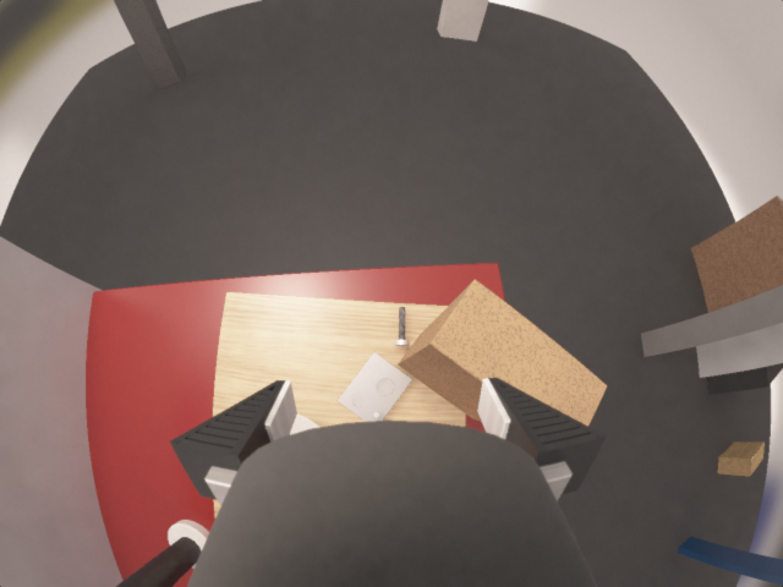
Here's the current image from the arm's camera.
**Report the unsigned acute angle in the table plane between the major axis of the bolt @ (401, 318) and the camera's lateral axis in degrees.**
89 degrees

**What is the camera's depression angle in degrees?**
73 degrees

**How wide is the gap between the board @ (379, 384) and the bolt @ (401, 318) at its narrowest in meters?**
0.023 m

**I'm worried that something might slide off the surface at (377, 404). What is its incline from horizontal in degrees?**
1 degree

